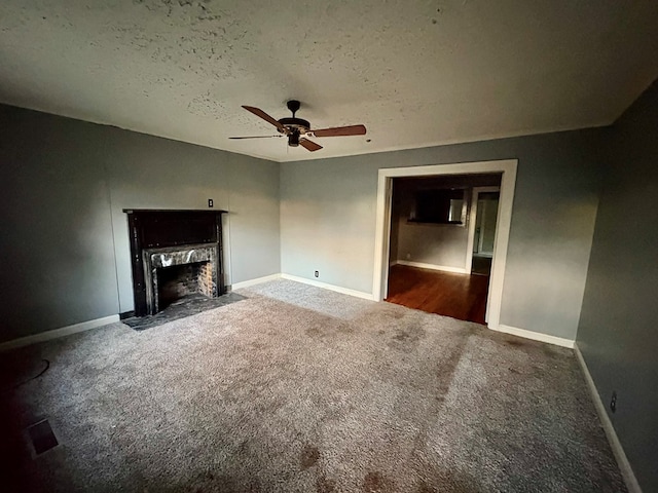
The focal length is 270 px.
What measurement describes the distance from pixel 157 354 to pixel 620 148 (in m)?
4.45

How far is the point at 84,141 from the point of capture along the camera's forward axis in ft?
9.57

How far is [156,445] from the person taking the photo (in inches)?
61.6

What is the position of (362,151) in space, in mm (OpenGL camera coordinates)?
(507, 1443, -4055)

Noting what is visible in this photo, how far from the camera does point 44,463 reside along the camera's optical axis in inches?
56.5

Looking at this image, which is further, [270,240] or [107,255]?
[270,240]

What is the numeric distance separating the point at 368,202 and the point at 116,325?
3653 mm

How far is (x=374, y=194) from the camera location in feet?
13.4

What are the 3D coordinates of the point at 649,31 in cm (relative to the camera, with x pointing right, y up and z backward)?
(152, 102, -126)

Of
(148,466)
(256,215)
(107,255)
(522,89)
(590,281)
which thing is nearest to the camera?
(148,466)

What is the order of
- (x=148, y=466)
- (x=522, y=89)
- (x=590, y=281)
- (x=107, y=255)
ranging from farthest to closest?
1. (x=107, y=255)
2. (x=590, y=281)
3. (x=522, y=89)
4. (x=148, y=466)

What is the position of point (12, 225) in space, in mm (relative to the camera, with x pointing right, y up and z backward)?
(-3027, 202, -2559)

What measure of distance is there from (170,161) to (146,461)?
3.38 meters

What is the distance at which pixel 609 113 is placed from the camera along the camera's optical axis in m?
2.28

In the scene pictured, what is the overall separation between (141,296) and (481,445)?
3781 mm

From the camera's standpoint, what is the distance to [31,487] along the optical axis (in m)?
1.31

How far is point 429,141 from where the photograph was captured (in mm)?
3396

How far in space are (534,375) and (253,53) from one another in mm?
3279

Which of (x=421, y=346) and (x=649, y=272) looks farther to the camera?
(x=421, y=346)

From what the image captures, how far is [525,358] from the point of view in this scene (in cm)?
260

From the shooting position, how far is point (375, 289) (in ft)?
13.8

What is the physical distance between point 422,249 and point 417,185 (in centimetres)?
160
